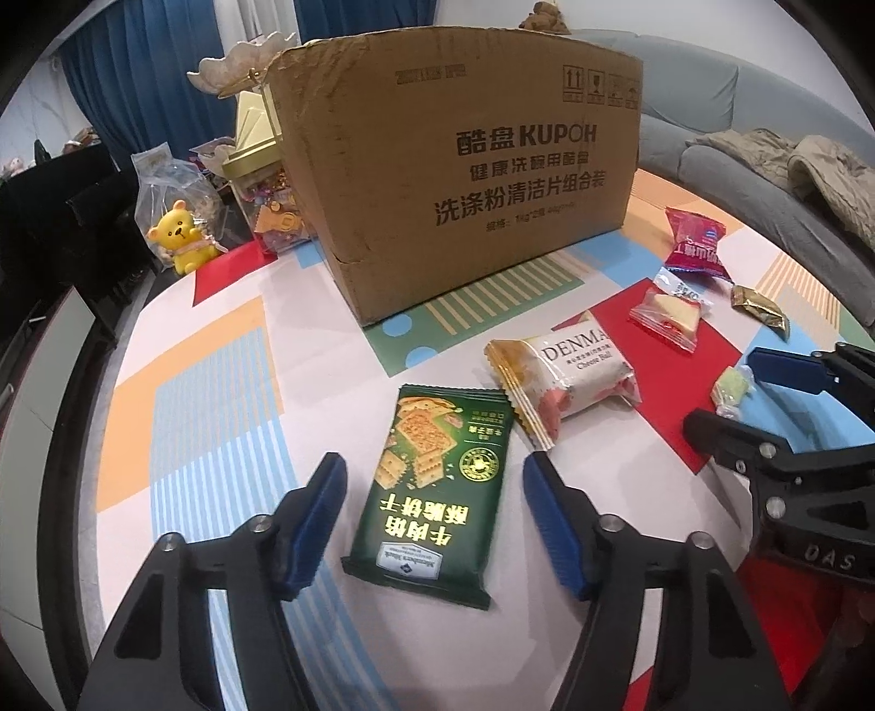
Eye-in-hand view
Question: In standard pixel coordinates, does the green cracker pack have a smaller x-coordinate than the gold-lidded snack jar?
Answer: no

Question: Suppose I flip the picture like a mirror. Where does the gold-lidded snack jar land relative to the green cracker pack: left or right?
Answer: right

